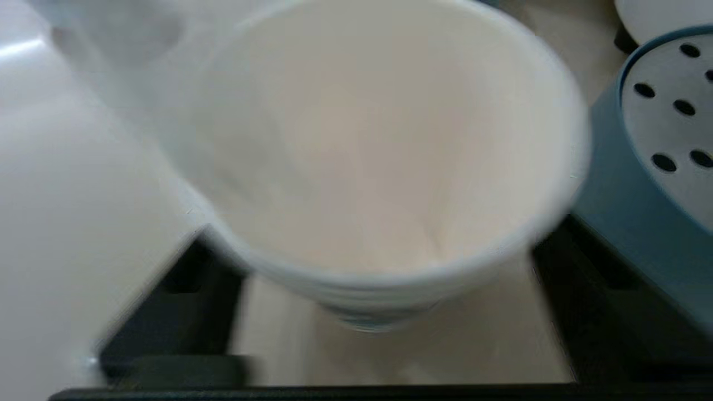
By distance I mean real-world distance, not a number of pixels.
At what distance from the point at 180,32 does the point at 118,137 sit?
0.10m

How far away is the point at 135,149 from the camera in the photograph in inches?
8.44

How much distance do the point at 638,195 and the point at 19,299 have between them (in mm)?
269

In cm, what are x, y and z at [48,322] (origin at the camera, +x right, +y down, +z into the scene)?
(-14.1, 5.6, 16.4)

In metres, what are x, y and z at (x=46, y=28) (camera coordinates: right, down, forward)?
(-0.242, -0.133, 0.281)

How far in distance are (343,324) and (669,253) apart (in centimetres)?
12.8

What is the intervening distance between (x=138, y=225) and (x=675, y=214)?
233 mm

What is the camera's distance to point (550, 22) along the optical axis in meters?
0.25

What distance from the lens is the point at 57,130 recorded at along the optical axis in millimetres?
226

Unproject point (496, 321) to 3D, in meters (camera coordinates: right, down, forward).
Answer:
(0.059, 0.052, 0.155)

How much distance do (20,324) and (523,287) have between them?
0.23 metres

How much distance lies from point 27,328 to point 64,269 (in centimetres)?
2.8

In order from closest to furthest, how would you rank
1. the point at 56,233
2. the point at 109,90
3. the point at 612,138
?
the point at 612,138
the point at 56,233
the point at 109,90

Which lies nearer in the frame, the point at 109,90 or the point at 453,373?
the point at 453,373

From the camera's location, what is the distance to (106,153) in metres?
0.21

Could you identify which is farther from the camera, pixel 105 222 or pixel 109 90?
pixel 109 90

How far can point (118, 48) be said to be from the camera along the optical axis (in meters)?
0.26

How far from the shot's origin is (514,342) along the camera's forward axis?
0.15 m

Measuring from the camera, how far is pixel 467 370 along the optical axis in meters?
0.15

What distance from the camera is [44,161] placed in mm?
213

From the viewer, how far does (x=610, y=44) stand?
23.7 cm

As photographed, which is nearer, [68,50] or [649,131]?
[649,131]

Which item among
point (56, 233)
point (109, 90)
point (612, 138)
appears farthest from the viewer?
point (109, 90)
